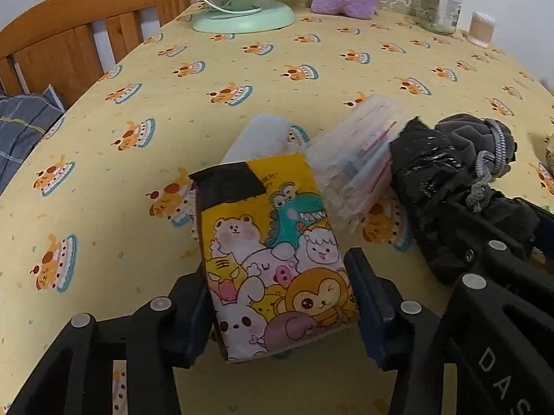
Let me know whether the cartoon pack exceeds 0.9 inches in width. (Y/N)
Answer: Y.
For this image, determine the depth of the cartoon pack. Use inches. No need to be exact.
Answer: 4
